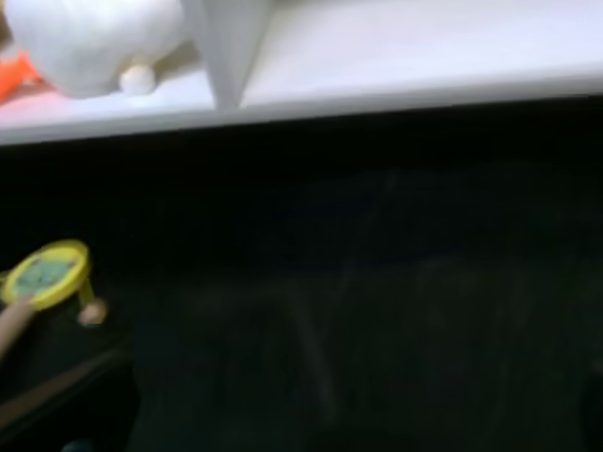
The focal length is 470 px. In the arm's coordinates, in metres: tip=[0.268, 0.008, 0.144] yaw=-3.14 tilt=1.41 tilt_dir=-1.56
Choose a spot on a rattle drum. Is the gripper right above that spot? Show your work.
Rattle drum: pixel (30, 295)
Going straight down, the gripper lands: below the image
Error right in the image ≈ -0.224 m
Error up in the image ≈ 0.109 m
Image right, in the arm's axes = (cos(yaw), sin(yaw)) = (cos(-3.14), sin(-3.14)) = (-1.000, -0.002)
Image up, in the arm's axes = (-sin(yaw), cos(yaw)) = (0.002, -1.000)
Move = error right × image right + error up × image up = -0.224 × (-1.000, -0.002) + 0.109 × (0.002, -1.000) = (0.224, -0.109) m
Target = tip + move = (0.268, 0.008) + (0.224, -0.109) = (0.492, -0.101) m
Length of the move = √(0.224² + (-0.109)²) = 0.249 m
Lined up (within 0.02 m)? 0.249 ≥ 0.02, so no
